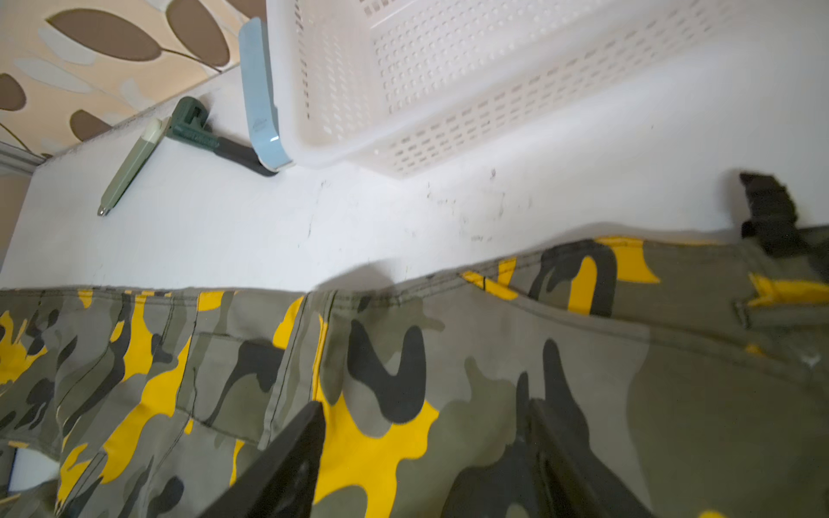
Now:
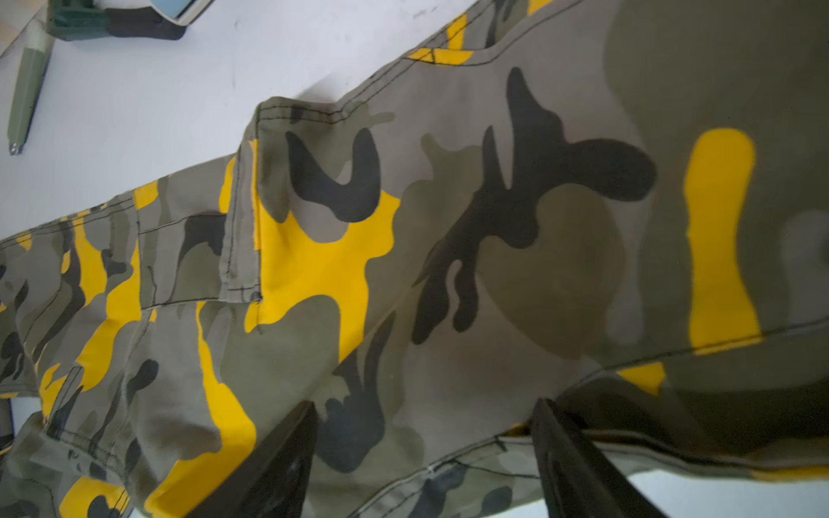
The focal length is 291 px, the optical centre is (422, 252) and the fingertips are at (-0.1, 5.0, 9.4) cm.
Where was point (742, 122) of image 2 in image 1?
[730, 509]
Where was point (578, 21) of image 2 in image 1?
[607, 351]
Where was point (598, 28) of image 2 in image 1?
[626, 368]
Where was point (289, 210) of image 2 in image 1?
[341, 391]
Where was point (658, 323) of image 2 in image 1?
out of view
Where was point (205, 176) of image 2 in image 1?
[266, 306]
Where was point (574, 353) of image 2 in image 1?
out of view
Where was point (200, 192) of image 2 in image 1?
[259, 318]
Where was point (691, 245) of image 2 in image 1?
out of view
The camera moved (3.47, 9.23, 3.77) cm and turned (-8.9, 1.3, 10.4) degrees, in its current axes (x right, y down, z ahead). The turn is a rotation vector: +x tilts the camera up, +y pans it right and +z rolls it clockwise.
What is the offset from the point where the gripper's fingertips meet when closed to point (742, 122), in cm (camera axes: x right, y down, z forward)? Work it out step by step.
Same point in image 1: (730, 509)
Lens distortion: small, but non-square pixels can throw off triangulation
Depth ≈ 9.5 cm
Right of the camera ≈ 10.5 cm
Down from the camera ≈ -4.0 cm
Offset = (right, down, depth) - fingertips = (10.5, -4.0, 9.5) - (-0.1, 5.0, 9.4) = (10.6, -9.0, 0.1) cm
Between the fingers? no
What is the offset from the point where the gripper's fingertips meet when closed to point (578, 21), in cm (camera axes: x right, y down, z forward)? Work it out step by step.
Same point in image 1: (607, 351)
Lens distortion: small, but non-square pixels can throw off triangulation
Depth ≈ 11.7 cm
Right of the camera ≈ 6.3 cm
Down from the camera ≈ -8.7 cm
Offset = (right, down, depth) - fingertips = (6.3, -8.7, 11.7) - (-0.1, 5.0, 9.4) = (6.4, -13.7, 2.3) cm
Between the fingers? no
